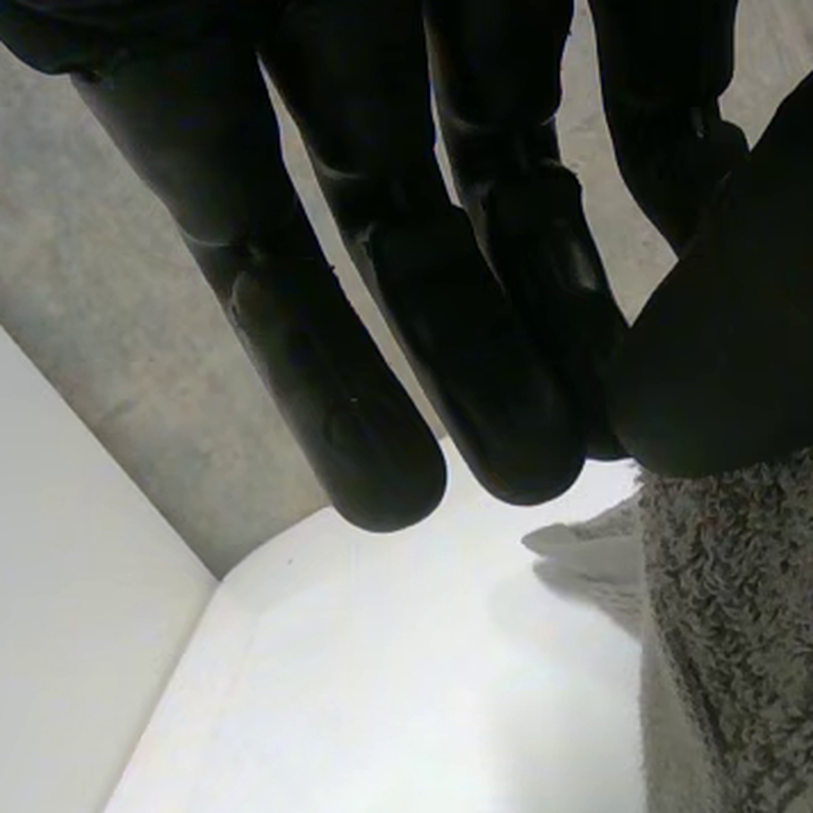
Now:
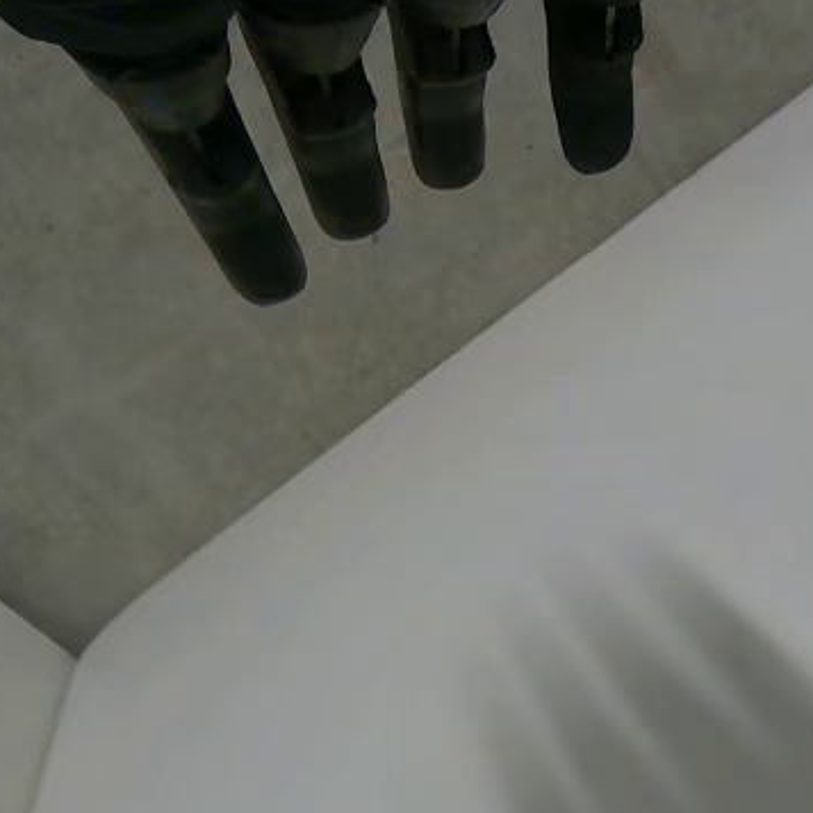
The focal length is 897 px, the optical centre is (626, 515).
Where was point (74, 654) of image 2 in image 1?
[217, 577]
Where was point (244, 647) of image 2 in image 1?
[364, 588]
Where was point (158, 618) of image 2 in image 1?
[294, 553]
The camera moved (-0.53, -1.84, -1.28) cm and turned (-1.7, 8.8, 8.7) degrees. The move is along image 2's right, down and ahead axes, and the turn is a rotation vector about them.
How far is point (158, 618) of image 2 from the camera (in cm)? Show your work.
In image 1: (294, 553)
Lens distortion: small
Without the rotation = (294, 553) rotated by (1.7, -8.8, -8.7) degrees = (136, 592)
Parallax in y = 592 − 618 = -26 px
Pixels from centre = 592 − 515 = 77 px
Depth = (focal length × move down − pixels from centre × move ahead) / parallax = (897 × (-1.84) − 77 × (-1.28)) / (-26) = (-1650.48 − (-98.56)) / (-26) = -1551.92 / (-26) = 59.7 cm
